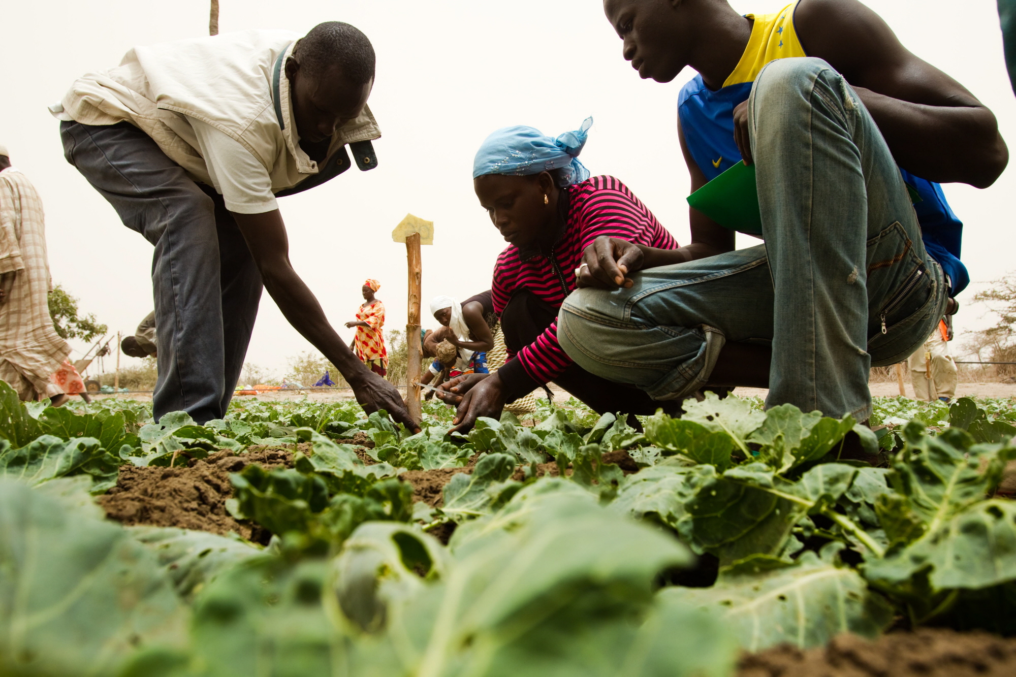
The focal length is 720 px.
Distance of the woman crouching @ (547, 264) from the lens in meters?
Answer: Around 2.00 metres.
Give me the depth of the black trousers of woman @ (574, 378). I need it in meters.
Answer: Around 2.02 metres.
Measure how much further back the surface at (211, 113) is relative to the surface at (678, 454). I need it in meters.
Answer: Around 0.79 metres.
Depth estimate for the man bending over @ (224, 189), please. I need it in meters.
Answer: Around 1.81 metres.
